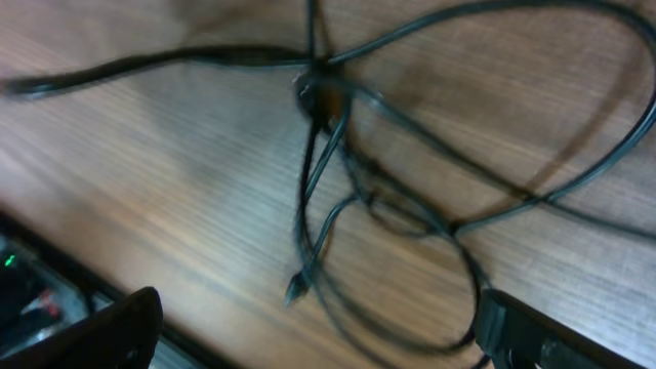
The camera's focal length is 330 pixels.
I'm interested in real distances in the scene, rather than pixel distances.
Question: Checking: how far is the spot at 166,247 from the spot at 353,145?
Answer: ~0.190 metres

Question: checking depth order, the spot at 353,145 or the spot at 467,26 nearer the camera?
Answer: the spot at 467,26

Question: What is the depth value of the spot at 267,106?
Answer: ~0.164 metres

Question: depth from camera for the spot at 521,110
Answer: ~0.117 metres

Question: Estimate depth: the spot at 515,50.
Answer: ~0.110 metres

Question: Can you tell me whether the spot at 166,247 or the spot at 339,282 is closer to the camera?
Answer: the spot at 339,282

